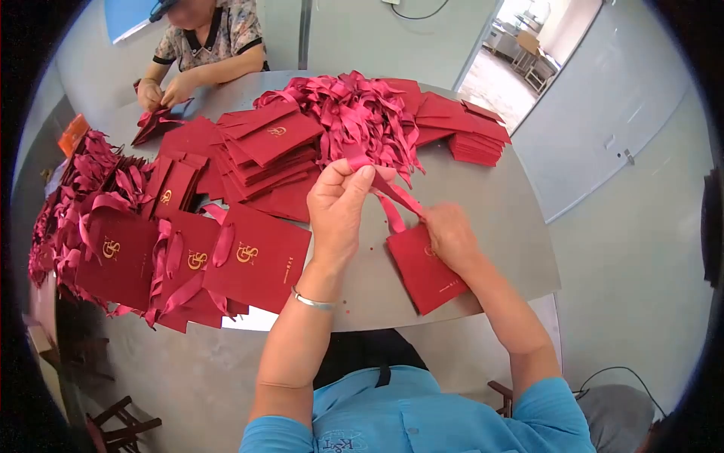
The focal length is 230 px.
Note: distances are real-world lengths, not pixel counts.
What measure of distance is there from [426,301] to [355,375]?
0.24m

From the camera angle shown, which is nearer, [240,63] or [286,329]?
[286,329]

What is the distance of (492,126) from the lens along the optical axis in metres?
0.53

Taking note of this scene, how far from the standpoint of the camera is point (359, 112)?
407 mm

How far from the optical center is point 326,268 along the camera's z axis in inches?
9.81

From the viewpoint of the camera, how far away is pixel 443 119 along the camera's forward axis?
0.49 m

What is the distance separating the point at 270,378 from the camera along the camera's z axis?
0.24 m

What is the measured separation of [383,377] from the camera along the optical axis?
390 mm

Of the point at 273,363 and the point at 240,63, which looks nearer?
the point at 273,363

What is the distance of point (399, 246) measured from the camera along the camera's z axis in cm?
38.4

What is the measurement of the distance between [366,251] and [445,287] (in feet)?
0.50

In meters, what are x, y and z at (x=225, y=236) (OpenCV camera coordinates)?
(-0.203, 0.010, 0.287)

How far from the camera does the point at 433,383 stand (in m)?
0.44

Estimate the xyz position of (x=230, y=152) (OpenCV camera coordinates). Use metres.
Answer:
(-0.221, -0.123, 0.313)

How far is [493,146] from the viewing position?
1.716 feet

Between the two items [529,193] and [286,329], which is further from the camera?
[529,193]

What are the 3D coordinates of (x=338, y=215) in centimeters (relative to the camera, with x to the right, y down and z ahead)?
(-2.9, -1.3, 23.0)

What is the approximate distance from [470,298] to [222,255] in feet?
1.35

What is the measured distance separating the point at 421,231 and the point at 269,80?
2.347 feet

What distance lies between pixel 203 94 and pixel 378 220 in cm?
67.2

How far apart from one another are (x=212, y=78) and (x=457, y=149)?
0.75 meters
